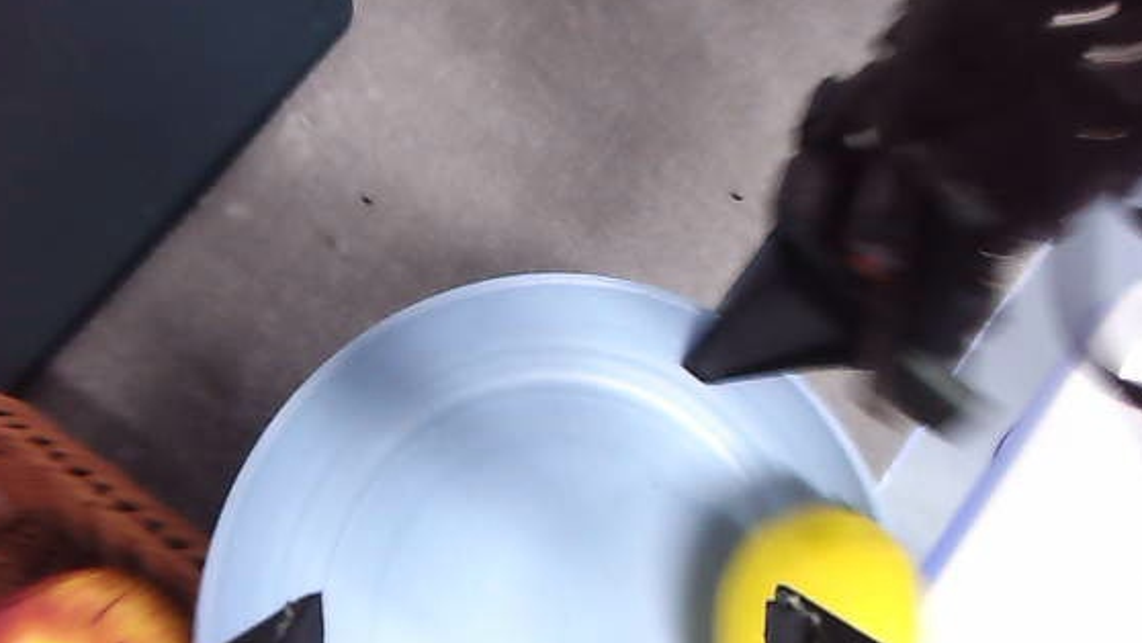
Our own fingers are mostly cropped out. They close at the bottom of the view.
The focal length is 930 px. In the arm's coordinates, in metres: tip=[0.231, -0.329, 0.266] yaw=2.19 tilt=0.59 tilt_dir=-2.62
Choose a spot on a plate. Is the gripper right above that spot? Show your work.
Plate: pixel (512, 498)
Going straight down, the gripper lands at: (517, 639)
Offset right in the image ≈ -0.002 m
Offset up in the image ≈ 0.044 m
Image right, in the arm's axes = (cos(yaw), sin(yaw)) = (cos(2.19), sin(2.19)) = (-0.580, 0.814)
Image up, in the arm's axes = (-sin(yaw), cos(yaw)) = (-0.814, -0.580)
Move = offset right × image right + offset up × image up = -0.002 × (-0.580, 0.814) + 0.044 × (-0.814, -0.580) = (-0.035, -0.027) m
New position = tip + move = (0.231, -0.329) + (-0.035, -0.027) = (0.196, -0.356) m
Distance to move = √((-0.035)² + (-0.027)²) = 0.044 m
Lined up (within 0.02 m)? 0.044 ≥ 0.02, so no
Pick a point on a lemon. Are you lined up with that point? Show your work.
Lemon: pixel (821, 549)
Going straight down, the gripper lands at: (517, 639)
Offset right in the image ≈ 0.086 m
Offset up in the image ≈ 0.024 m
Image right, in the arm's axes = (cos(yaw), sin(yaw)) = (cos(2.19), sin(2.19)) = (-0.580, 0.814)
Image up, in the arm's axes = (-sin(yaw), cos(yaw)) = (-0.814, -0.580)
Move = offset right × image right + offset up × image up = 0.086 × (-0.580, 0.814) + 0.024 × (-0.814, -0.580) = (-0.069, 0.056) m
New position = tip + move = (0.231, -0.329) + (-0.069, 0.056) = (0.162, -0.273) m
Distance to move = √((-0.069)² + 0.056²) = 0.089 m
Lined up (within 0.02 m)? 0.089 ≥ 0.02, so no
